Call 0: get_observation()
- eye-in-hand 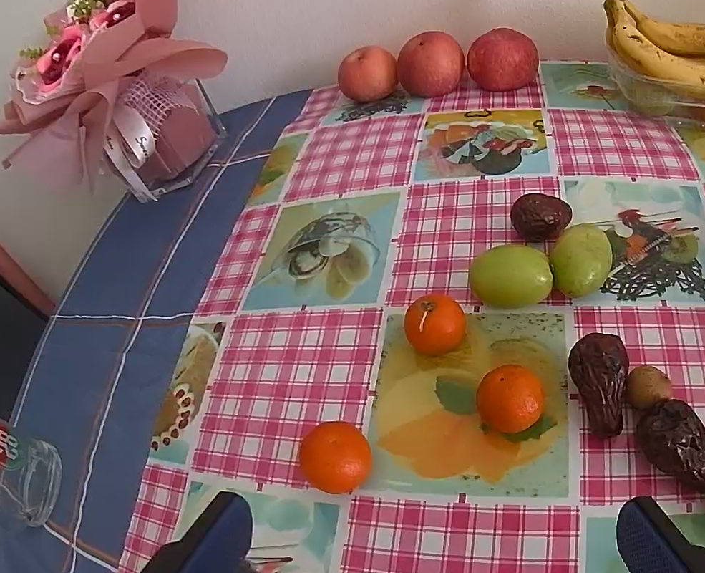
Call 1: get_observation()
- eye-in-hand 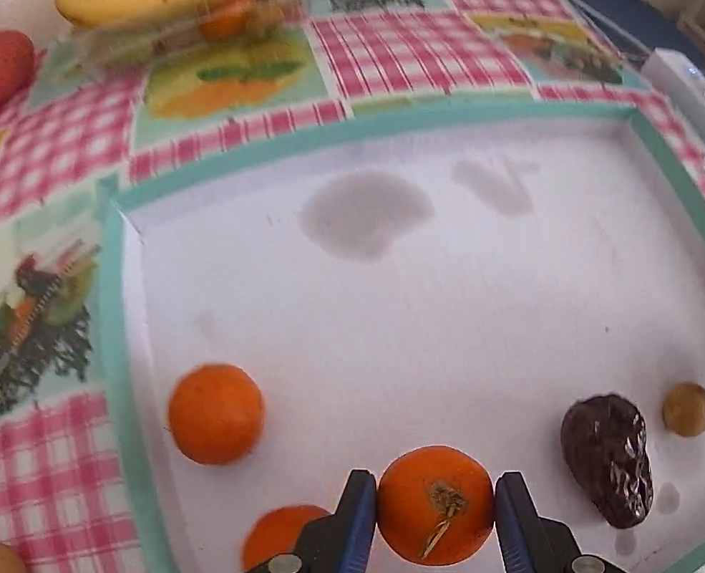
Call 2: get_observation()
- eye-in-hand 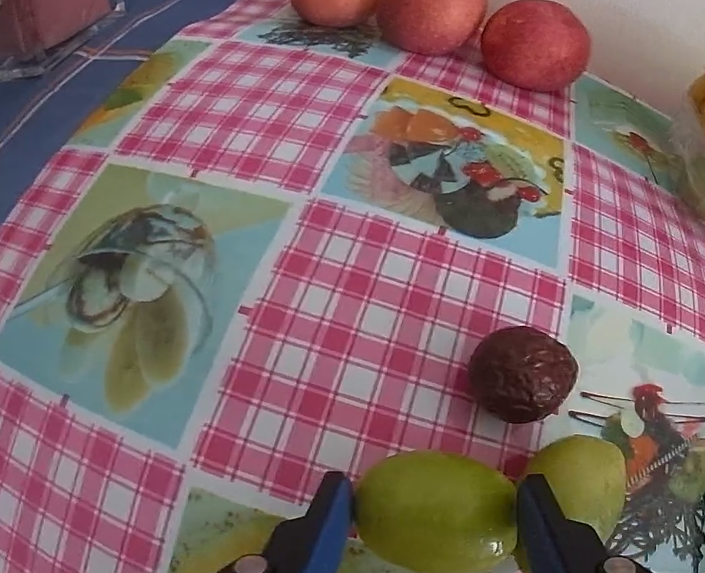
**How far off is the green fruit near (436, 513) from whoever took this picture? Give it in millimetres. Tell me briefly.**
107 mm or so.

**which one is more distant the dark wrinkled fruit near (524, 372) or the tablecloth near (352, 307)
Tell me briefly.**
I think the tablecloth.

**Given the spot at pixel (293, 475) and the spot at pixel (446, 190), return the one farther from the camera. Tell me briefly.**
It would be the spot at pixel (446, 190).

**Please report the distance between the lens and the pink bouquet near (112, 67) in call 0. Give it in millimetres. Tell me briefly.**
Roughly 347 mm.

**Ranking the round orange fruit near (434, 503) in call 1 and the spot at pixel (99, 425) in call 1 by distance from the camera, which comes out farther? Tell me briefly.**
Probably the spot at pixel (99, 425) in call 1.

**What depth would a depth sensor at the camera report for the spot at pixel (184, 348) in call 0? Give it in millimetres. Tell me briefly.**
The spot at pixel (184, 348) in call 0 sits about 345 mm away.

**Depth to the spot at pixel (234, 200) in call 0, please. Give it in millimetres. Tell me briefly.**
457 mm or so.

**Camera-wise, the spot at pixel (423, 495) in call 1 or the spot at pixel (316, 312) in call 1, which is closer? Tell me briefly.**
The spot at pixel (423, 495) in call 1 is closer to the camera.

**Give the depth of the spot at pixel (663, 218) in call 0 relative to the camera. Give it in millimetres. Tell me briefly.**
Depth: 268 mm.

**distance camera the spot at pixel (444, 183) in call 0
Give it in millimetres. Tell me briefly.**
357 mm from the camera.

